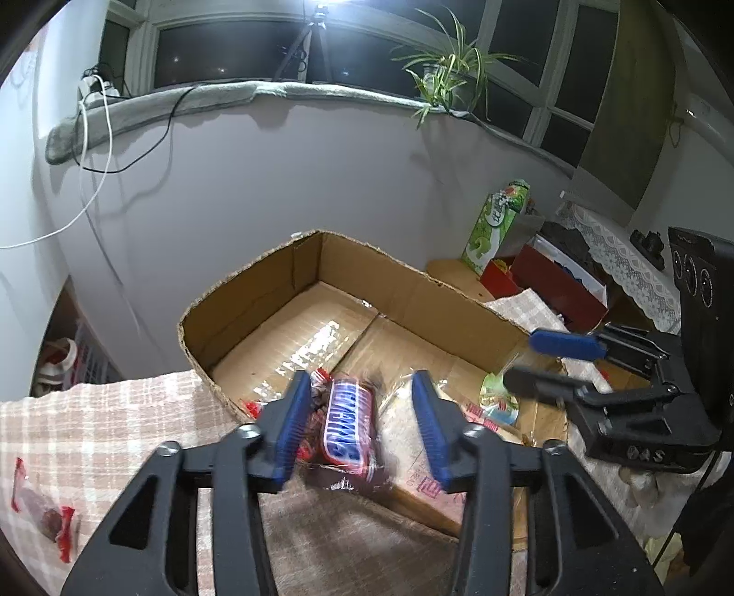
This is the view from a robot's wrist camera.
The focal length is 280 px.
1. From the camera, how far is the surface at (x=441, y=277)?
That's 79.4 cm.
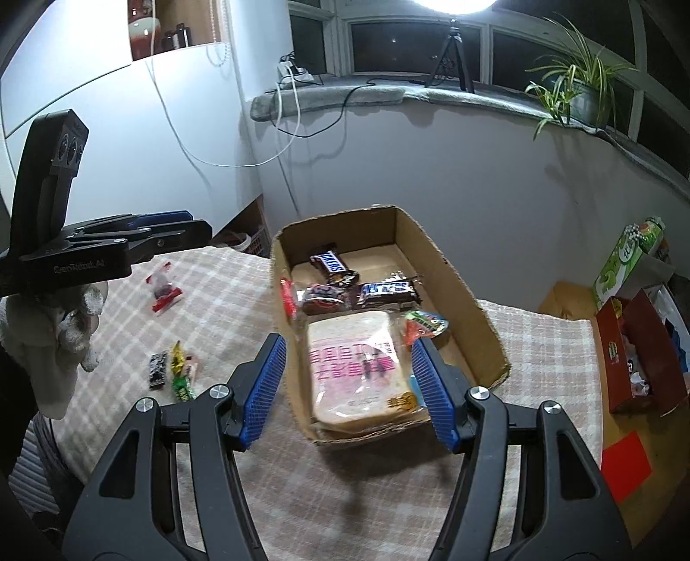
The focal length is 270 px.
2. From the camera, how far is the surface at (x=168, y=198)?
That's 49.5 cm.
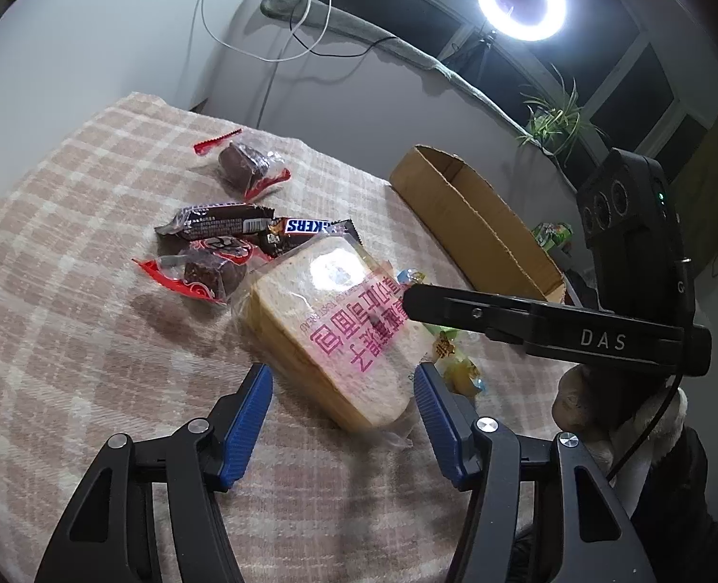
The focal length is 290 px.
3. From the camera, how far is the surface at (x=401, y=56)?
That's 50.2 cm.
